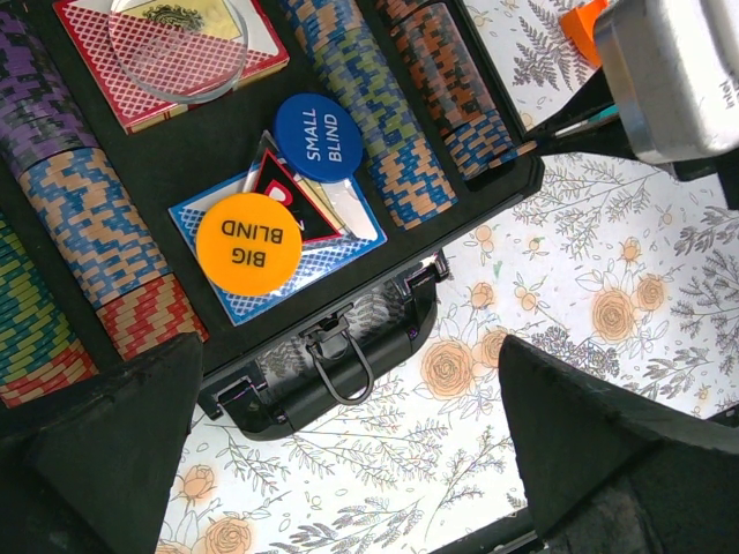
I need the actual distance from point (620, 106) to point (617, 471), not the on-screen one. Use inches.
about 3.6 in
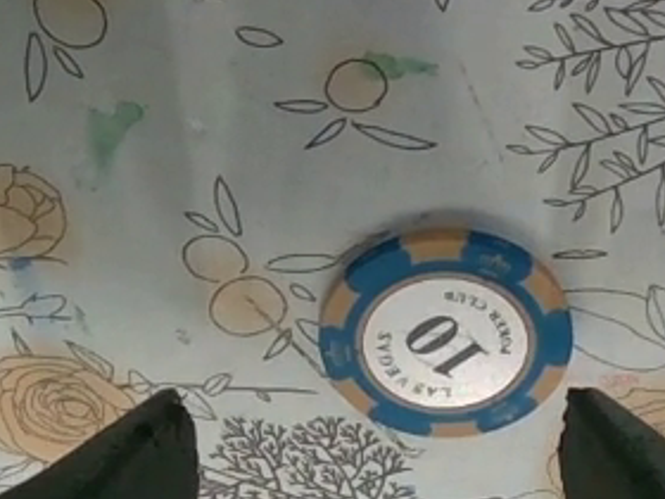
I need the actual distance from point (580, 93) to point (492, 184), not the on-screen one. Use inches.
about 0.7 in
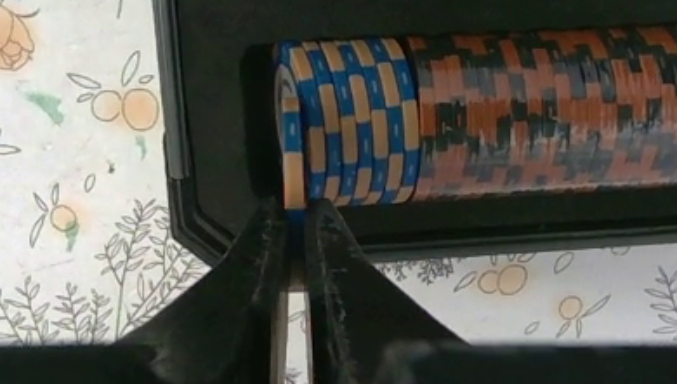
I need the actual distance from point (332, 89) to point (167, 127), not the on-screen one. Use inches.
about 1.6 in
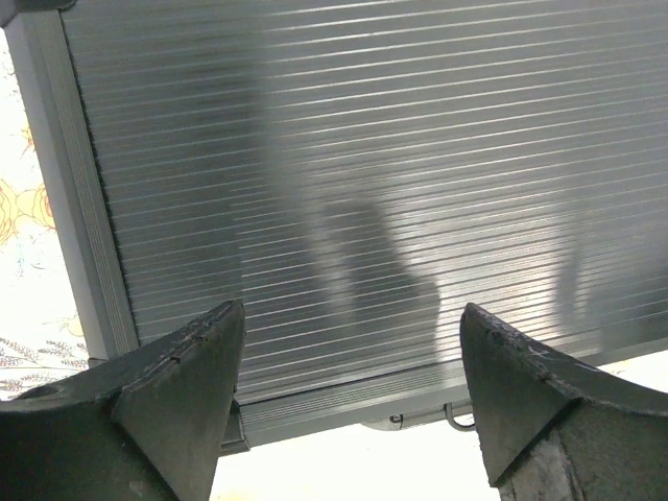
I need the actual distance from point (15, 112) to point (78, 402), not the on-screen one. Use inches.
about 9.0 in
